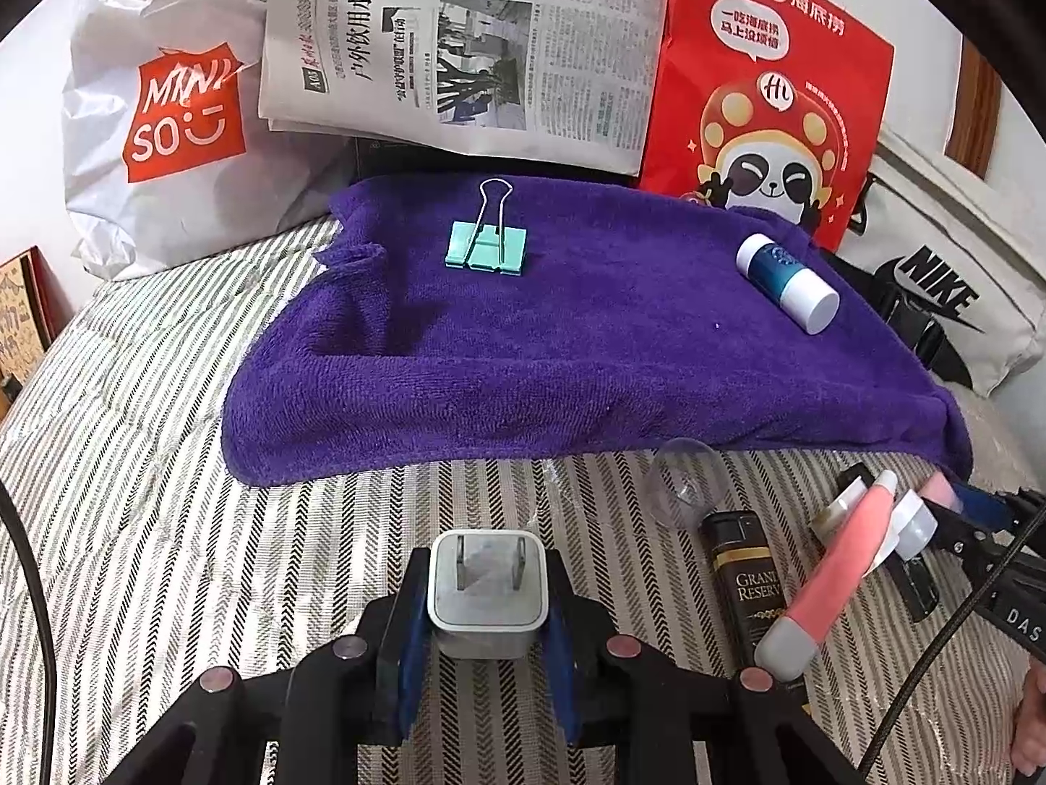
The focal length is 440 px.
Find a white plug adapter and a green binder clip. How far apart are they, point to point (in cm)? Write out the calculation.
White plug adapter: pixel (489, 589), depth ≈ 9.5 cm
Green binder clip: pixel (489, 245), depth ≈ 22.2 cm
Gap in the image plane ≈ 14.1 cm
Depth gap = 22.2 - 9.5 = 12.7 cm
Total distance = √(gap in the image plane² + depth gap²) = √(14.1² + 12.7²) = 19.0 cm
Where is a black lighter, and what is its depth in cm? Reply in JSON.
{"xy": [752, 585], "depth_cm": 11.6}
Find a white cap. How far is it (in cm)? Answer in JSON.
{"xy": [794, 288], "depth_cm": 21.5}
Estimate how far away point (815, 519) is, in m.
0.133
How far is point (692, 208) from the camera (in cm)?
26.7
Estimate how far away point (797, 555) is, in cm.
13.2
